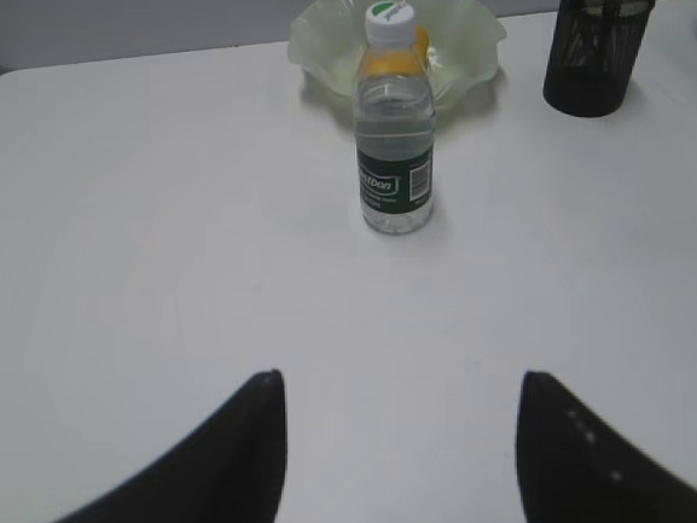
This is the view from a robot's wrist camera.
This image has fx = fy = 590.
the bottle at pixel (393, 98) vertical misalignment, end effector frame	Up 1 inch.
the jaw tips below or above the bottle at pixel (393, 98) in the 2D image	Below.
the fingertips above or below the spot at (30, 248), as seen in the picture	Below.
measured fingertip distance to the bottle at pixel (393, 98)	12 inches.
